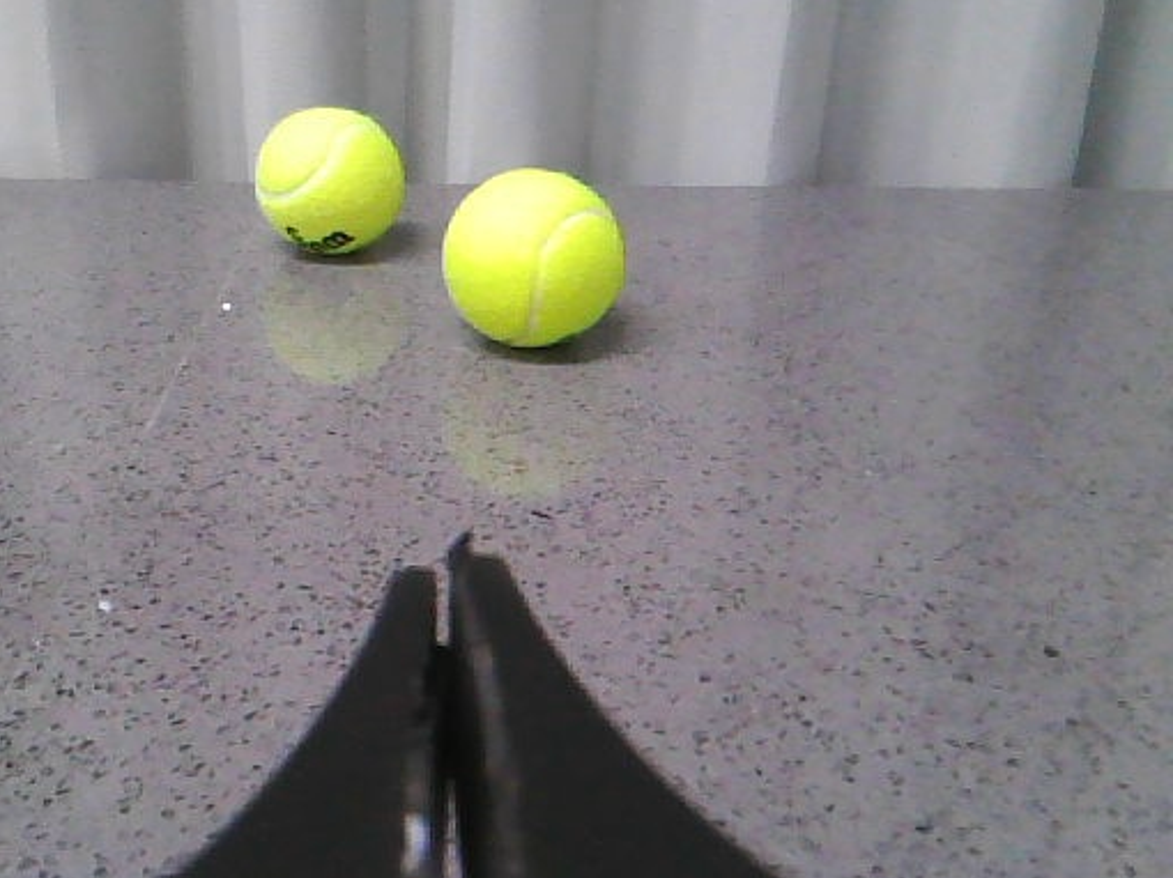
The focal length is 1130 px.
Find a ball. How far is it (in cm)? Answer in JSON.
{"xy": [534, 256], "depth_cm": 39.5}
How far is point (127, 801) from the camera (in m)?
0.220
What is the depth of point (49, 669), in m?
0.254
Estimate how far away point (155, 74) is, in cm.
66.2
